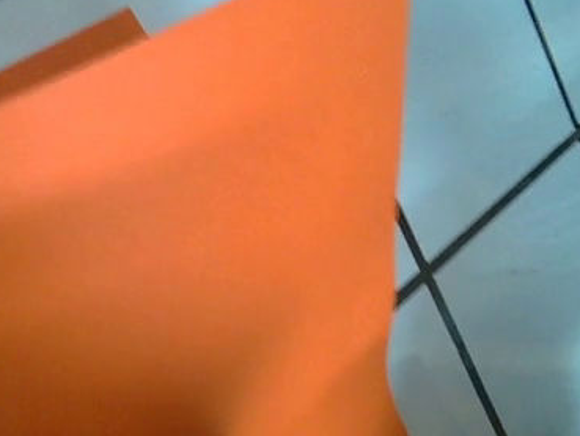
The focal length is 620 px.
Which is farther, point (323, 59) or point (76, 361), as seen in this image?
point (323, 59)

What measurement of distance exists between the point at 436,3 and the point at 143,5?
9.7 cm

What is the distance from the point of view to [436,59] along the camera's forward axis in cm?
18.8

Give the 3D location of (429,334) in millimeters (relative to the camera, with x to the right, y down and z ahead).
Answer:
(37, 31, 168)

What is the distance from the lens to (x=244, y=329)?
0.12 meters

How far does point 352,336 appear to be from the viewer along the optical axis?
5.86 inches

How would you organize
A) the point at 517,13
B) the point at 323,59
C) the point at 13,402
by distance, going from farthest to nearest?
1. the point at 517,13
2. the point at 323,59
3. the point at 13,402

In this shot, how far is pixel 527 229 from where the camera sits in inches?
8.00

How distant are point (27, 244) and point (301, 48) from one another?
0.09 m

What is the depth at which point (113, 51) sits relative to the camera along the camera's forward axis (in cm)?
12.3

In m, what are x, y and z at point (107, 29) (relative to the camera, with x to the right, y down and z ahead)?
(-0.036, -0.038, 0.124)

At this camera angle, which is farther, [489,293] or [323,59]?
[489,293]

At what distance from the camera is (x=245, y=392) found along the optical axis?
0.408ft

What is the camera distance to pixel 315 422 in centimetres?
13.9

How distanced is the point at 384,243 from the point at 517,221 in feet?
0.20

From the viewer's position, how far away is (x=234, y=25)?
0.466 feet

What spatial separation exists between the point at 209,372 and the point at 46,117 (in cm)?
5.5
